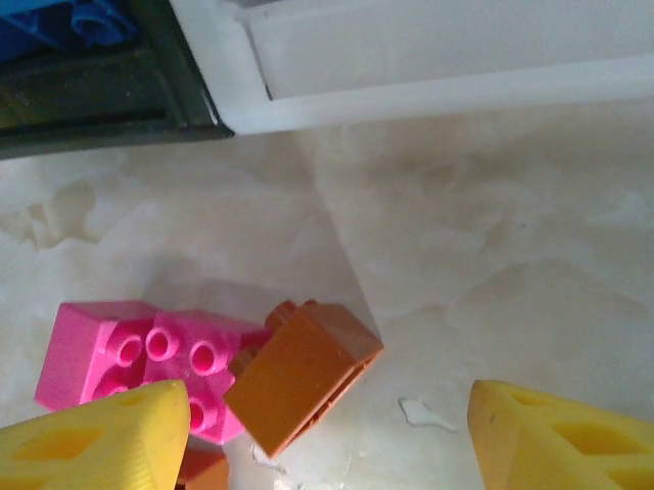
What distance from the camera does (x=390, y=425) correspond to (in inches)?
4.51

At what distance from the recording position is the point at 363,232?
0.404 ft

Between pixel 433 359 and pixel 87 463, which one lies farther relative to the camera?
pixel 433 359

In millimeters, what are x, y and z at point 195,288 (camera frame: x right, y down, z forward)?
(-46, 14, 142)

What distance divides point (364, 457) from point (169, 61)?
0.119 meters

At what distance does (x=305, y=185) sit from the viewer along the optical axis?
0.430 feet

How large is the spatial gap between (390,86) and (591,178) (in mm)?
59

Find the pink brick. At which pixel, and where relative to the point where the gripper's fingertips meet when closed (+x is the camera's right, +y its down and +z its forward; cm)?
(140, 357), offset (-5.9, -0.1, 3.1)

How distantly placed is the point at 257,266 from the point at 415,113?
71 millimetres

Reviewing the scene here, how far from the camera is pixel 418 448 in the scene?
0.111 metres

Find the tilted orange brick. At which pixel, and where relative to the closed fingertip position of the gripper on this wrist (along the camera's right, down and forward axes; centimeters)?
(305,377), offset (-0.6, -0.6, -0.2)

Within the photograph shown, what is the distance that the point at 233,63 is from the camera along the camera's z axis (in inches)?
3.62

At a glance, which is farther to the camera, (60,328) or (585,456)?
(60,328)

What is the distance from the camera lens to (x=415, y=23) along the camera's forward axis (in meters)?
0.080

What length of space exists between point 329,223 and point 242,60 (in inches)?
2.12

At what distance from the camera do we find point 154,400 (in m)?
0.078

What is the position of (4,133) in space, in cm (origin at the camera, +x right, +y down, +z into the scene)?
(-10.8, -3.9, 13.3)

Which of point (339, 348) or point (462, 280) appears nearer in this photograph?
point (339, 348)

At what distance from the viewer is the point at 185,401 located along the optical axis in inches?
3.62
